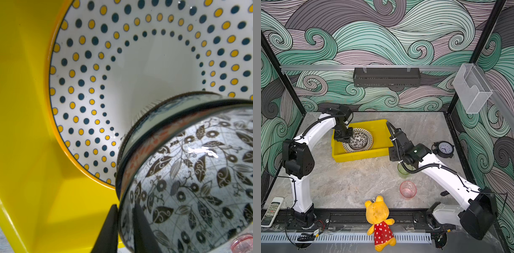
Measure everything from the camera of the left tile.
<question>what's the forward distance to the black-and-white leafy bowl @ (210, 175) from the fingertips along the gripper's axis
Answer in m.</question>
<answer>0.038 m from the fingertips.</answer>
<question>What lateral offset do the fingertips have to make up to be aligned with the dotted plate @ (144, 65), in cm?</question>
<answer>2.1 cm right.</answer>
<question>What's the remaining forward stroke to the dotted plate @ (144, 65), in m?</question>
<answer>Approx. 0.092 m.</answer>
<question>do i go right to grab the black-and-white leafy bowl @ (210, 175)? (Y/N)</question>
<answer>Y</answer>
